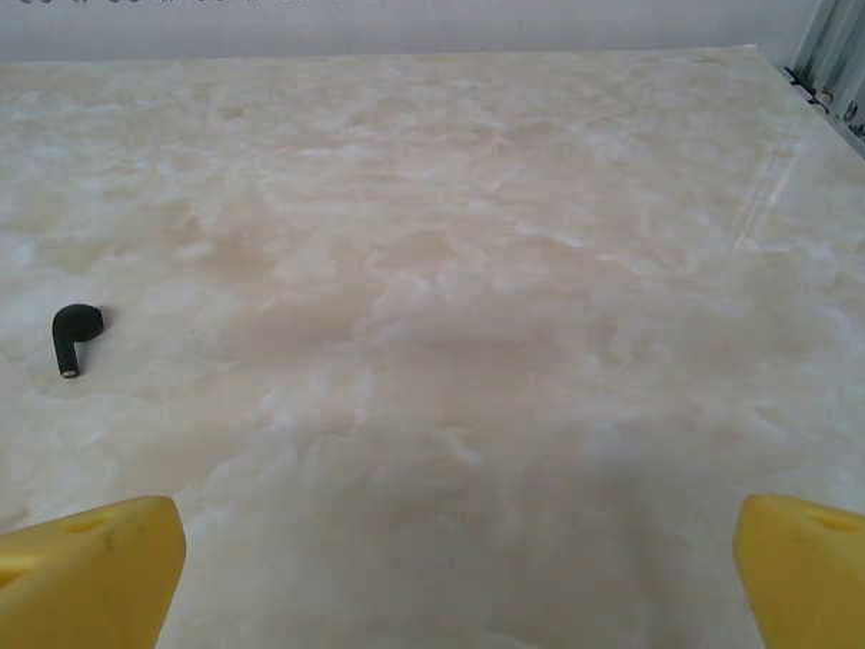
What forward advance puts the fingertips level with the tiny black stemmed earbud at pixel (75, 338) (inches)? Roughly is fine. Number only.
5

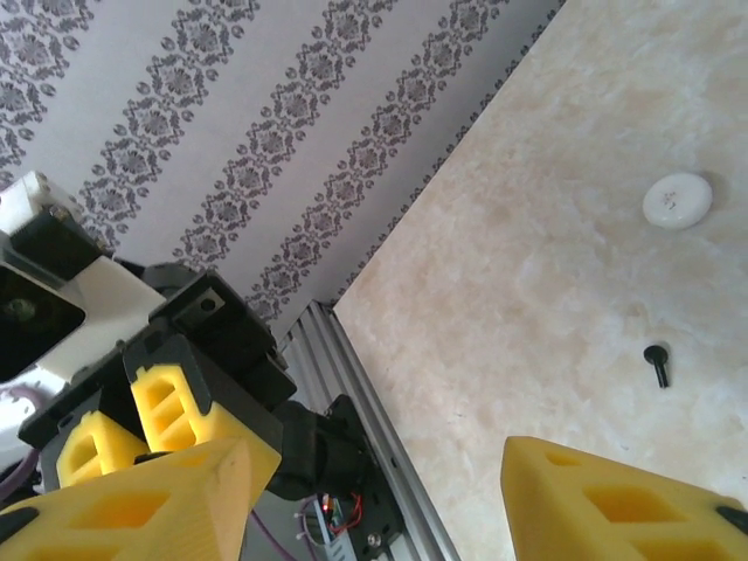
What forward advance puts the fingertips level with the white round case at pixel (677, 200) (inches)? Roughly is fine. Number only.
12

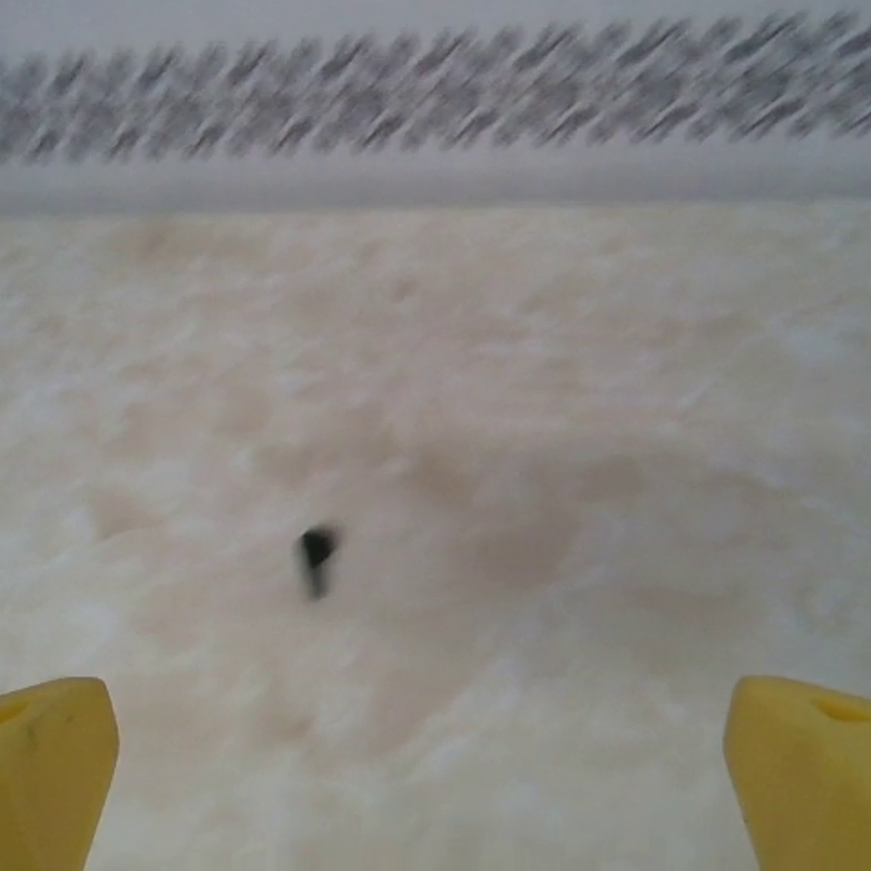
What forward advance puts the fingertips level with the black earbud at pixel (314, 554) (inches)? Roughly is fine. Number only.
8

